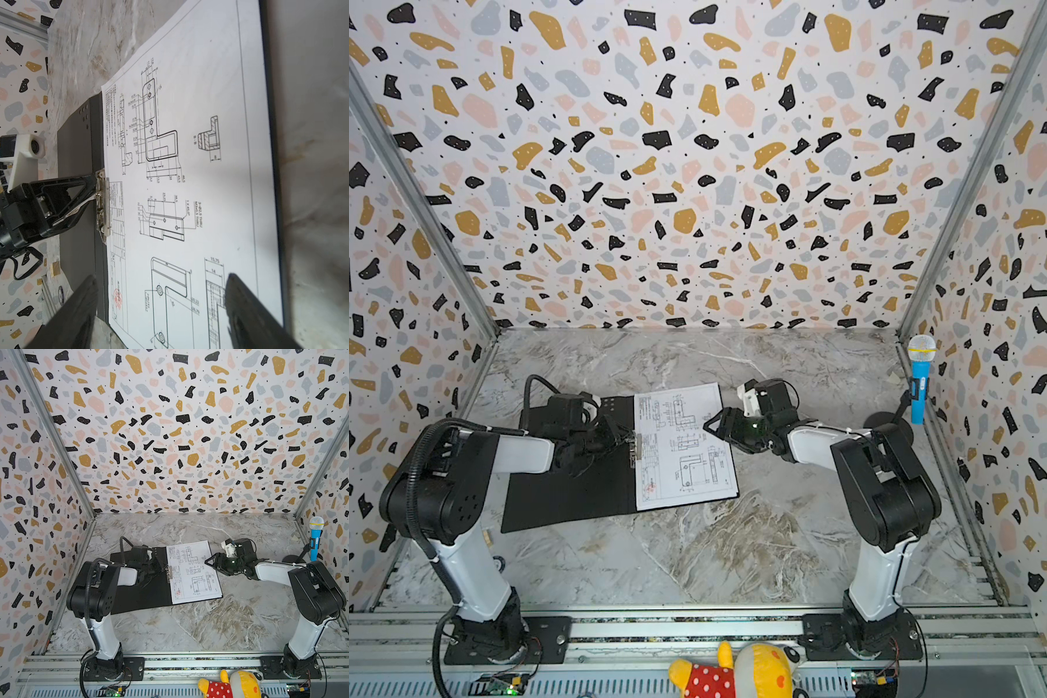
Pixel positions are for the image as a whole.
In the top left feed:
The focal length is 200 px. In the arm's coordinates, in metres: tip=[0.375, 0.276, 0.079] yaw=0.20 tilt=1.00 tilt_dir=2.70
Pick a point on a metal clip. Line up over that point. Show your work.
Metal clip: pixel (104, 210)
Spot straight below the gripper: (225, 257)
Error right in the image ≈ -0.179 m
Error up in the image ≈ 0.013 m
Image right, in the arm's axes = (cos(yaw), sin(yaw)) = (cos(0.20), sin(0.20)) = (0.980, 0.199)
Image up, in the arm's axes = (-sin(yaw), cos(yaw)) = (-0.199, 0.980)
Move = error right · image right + error up · image up = -0.179 · (0.980, 0.199) + 0.013 · (-0.199, 0.980) = (-0.178, -0.023) m
New position = tip + move = (0.375, 0.276) + (-0.178, -0.023) = (0.197, 0.253) m
Distance to move = √((-0.178)² + (-0.023)²) = 0.179 m
Already lined up (within 0.02 m)? 0.179 ≥ 0.02, so no
